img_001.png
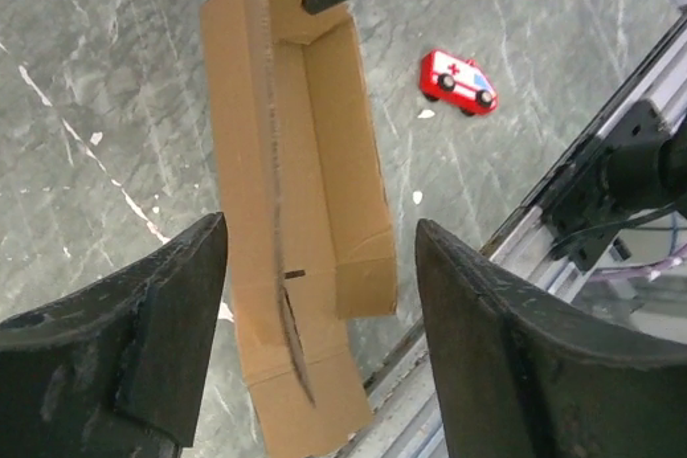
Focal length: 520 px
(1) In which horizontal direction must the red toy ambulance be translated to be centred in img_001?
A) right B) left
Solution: B)
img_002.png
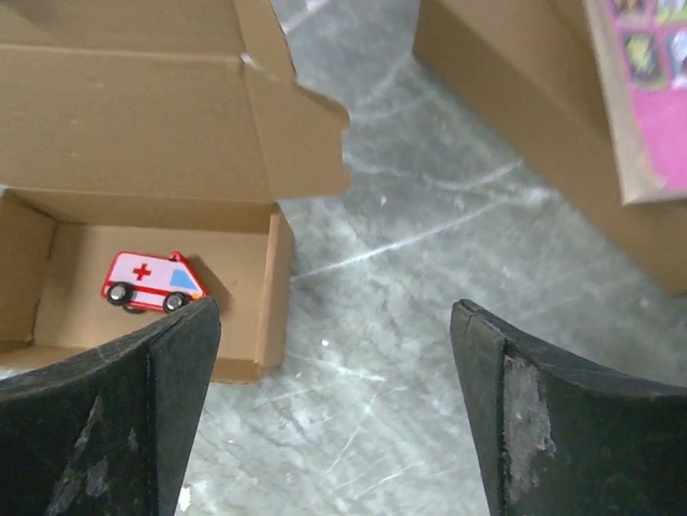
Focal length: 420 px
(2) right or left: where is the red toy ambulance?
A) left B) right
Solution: A)
